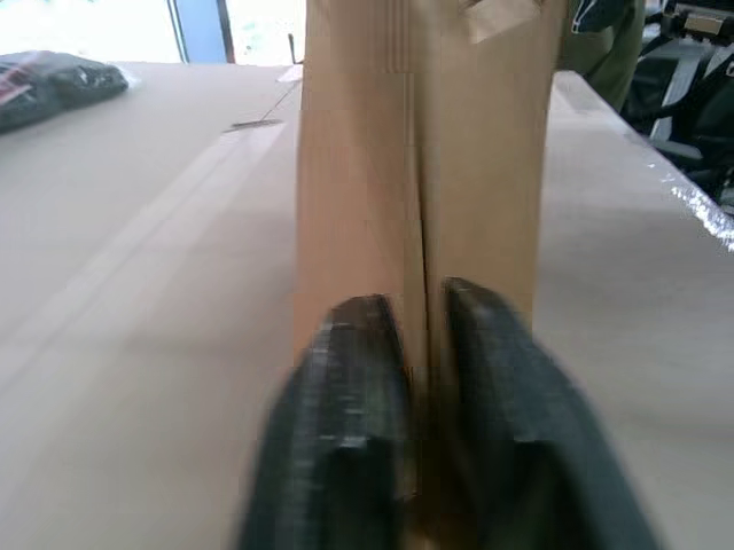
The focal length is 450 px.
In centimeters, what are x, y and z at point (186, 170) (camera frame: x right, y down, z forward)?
(-14.9, -8.6, 36.6)

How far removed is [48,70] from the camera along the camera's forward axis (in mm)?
467

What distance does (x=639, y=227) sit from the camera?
28.8cm

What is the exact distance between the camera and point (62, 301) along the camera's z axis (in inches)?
9.07

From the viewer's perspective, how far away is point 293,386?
6.3 cm

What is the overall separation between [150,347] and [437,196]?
6.73 inches

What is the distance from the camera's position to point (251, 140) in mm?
417

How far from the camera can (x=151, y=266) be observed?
0.255 m

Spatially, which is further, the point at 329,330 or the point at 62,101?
the point at 62,101

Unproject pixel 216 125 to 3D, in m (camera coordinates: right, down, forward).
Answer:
(-0.155, -0.152, 0.454)

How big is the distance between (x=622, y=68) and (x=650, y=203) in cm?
66.8

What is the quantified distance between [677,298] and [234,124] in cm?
40.4

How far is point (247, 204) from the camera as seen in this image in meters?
0.316

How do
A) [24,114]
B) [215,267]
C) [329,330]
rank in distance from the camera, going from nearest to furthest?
[329,330] → [215,267] → [24,114]

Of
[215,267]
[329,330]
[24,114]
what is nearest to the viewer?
[329,330]

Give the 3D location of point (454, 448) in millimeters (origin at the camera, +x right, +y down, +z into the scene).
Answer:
(13, 28, 71)

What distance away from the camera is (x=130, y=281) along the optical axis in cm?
24.4

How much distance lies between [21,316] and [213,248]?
0.332ft

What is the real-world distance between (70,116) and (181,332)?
41.9 centimetres

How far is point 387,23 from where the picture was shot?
0.251 ft

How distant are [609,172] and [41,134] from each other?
1.735 ft

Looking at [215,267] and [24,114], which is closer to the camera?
[215,267]

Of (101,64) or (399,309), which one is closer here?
(399,309)
